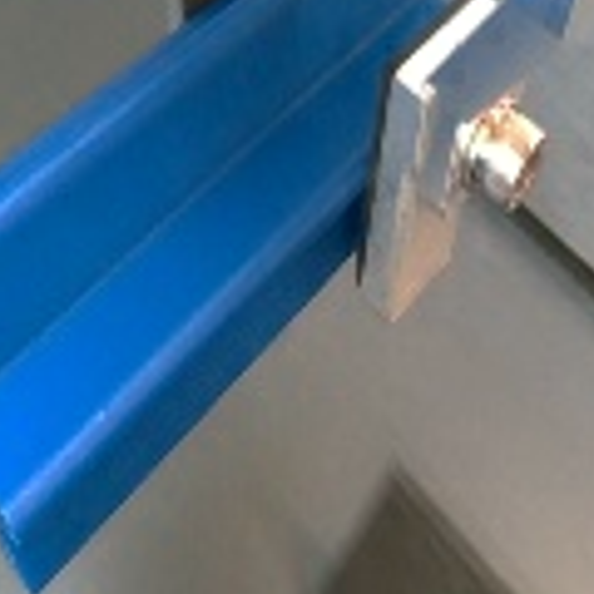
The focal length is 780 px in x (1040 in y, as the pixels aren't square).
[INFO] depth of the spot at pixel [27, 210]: 116 millimetres
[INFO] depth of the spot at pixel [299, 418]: 271 millimetres
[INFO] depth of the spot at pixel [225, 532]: 250 millimetres
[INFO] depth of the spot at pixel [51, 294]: 121 millimetres
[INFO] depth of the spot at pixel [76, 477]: 111 millimetres
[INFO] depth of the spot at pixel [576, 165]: 307 millimetres
